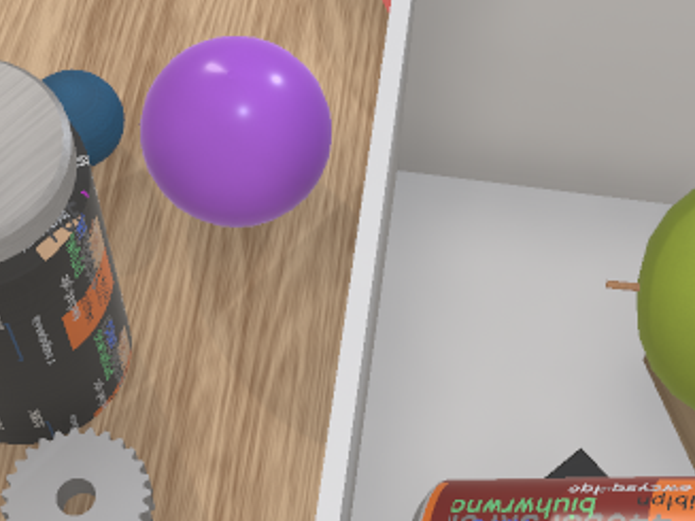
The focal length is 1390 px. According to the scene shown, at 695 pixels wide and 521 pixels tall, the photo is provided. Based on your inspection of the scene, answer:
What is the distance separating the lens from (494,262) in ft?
1.750

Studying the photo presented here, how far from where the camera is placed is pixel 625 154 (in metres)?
0.522

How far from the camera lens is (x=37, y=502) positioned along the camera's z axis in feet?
1.543

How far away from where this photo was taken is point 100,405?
0.493 meters

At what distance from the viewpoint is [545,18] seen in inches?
18.10

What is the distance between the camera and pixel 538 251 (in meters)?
0.536

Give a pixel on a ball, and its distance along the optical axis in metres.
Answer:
(236, 130), 0.485 metres

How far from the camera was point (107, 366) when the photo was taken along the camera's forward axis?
47.9 cm
